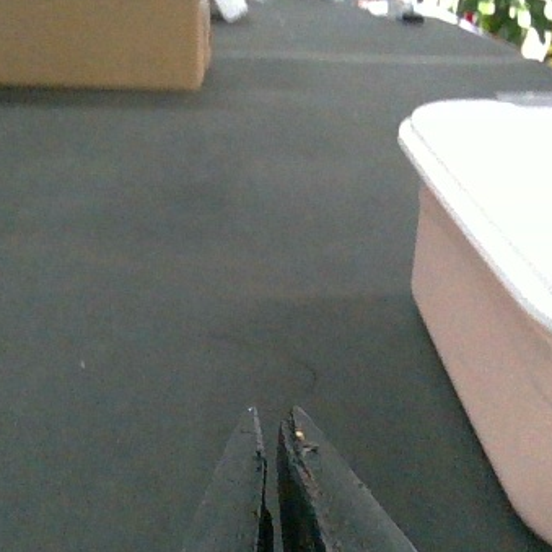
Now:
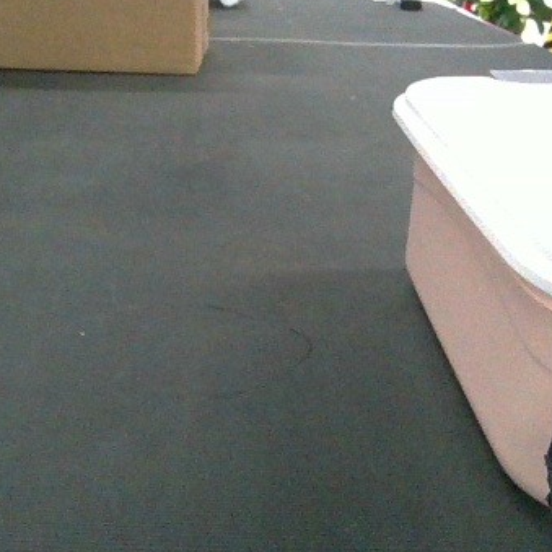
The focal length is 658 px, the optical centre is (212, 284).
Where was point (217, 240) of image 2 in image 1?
[219, 264]
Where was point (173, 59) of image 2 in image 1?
[175, 76]
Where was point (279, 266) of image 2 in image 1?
[282, 291]
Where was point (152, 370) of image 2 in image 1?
[153, 402]
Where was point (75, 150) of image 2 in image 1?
[76, 170]
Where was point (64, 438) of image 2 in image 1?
[63, 476]
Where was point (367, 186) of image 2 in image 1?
[371, 207]
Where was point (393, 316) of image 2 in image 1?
[399, 345]
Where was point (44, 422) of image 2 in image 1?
[43, 458]
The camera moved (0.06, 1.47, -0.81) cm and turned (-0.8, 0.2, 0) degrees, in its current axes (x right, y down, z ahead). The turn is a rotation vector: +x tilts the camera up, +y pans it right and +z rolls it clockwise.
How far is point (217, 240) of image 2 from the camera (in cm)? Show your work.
Match in image 1: (219, 264)
Lens distortion: small
Without the rotation = (219, 264) rotated by (0.8, -0.2, 0) degrees = (217, 255)
Disparity in y = 255 - 240 = 15 px
Pixels from centre = 255 - 284 = -29 px
Depth = (focal length * move down - pixels from centre * move ahead) / disparity = (658 * 1.47 - (-29) * (-0.81)) / 15 = (967.26 - 23.49) / 15 = 943.77 / 15 = 62.9 cm
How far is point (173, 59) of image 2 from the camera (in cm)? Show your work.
Match in image 1: (175, 76)
Lens distortion: small
Without the rotation = (175, 76) rotated by (0.8, -0.2, 0) degrees = (173, 66)
Disparity in y = 66 - 59 = 7 px, too small to triangulate
Depth by eye ≈ 115.4 cm
